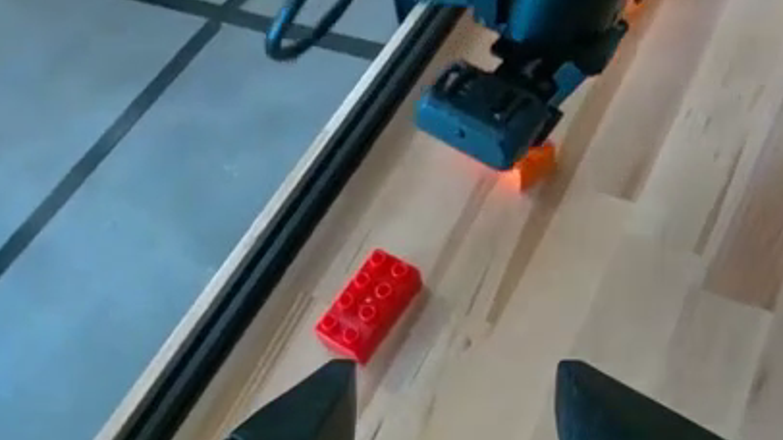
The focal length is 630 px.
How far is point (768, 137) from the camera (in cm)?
38.8
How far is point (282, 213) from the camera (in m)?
0.41
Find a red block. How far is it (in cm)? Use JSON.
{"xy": [369, 307], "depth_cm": 35.8}
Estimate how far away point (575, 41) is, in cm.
27.5
